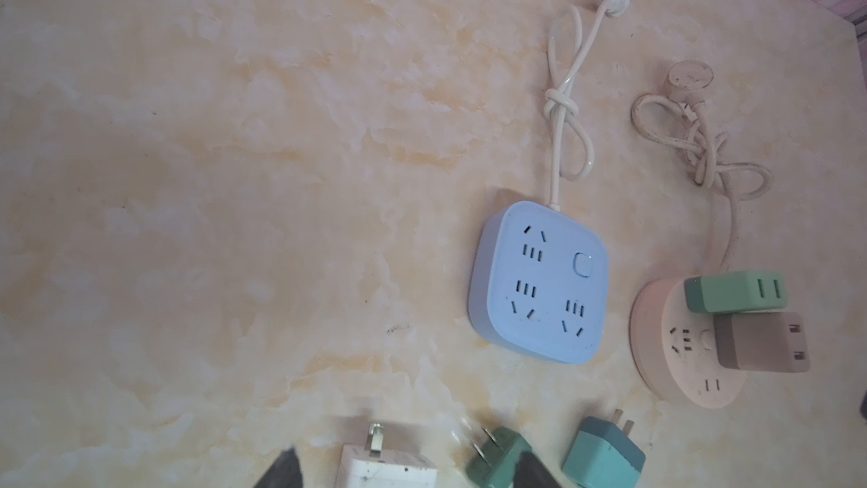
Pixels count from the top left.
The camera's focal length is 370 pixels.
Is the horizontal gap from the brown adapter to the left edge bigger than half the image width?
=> Yes
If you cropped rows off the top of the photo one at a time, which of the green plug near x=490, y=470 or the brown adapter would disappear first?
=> The brown adapter
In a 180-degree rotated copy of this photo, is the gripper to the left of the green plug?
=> No
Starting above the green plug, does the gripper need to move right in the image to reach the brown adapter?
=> Yes
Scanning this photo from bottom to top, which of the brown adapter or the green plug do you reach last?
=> The brown adapter
